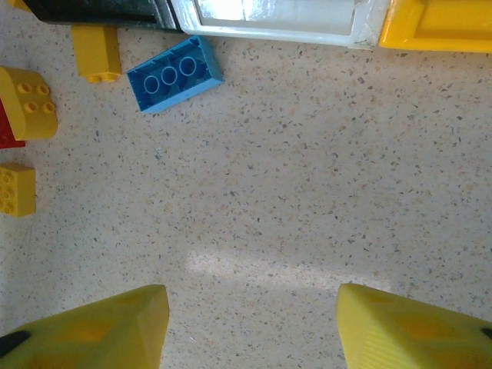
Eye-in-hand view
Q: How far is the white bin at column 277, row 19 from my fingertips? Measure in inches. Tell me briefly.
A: 6.0 inches from the fingertips.
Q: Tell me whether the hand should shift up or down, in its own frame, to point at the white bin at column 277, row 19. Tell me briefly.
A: Move the gripper up.
